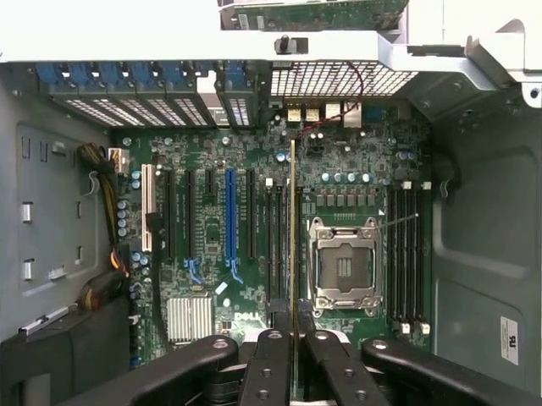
Question: Is the point at (169,179) less than 20 cm from the camera?
Answer: No.

Question: Check whether the point at (446,375) lies at a greater depth than the point at (405,156).
Answer: No.

Question: 10 cm — is the point at (278,28) closer than that to the camera?
Answer: No.

Question: The point at (141,381) — depth, in centimetres?
Answer: 8.0 cm from the camera.

